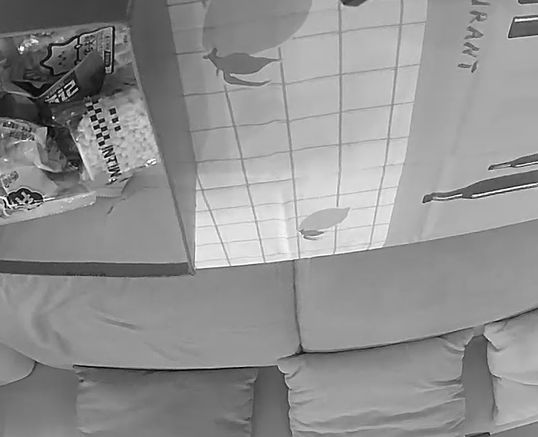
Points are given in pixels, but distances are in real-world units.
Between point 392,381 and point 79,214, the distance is eighty-six centimetres.
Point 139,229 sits forty-eight centimetres from the camera.
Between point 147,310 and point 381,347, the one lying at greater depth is point 381,347.
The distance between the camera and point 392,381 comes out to one hundred eleven centimetres.
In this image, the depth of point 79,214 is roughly forty-nine centimetres.
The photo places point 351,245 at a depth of sixty-nine centimetres.
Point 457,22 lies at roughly thirty-seven centimetres from the camera.
